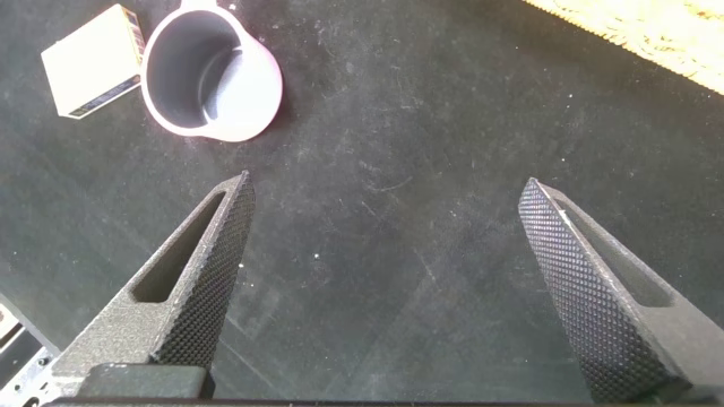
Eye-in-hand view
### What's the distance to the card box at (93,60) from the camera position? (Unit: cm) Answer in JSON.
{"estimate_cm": 31.6}

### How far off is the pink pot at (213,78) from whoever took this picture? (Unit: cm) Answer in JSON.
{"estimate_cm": 30.3}

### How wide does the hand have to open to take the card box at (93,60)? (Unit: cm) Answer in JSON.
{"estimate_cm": 6.7}

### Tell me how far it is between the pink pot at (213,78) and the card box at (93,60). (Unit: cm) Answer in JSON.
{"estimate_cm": 11.3}

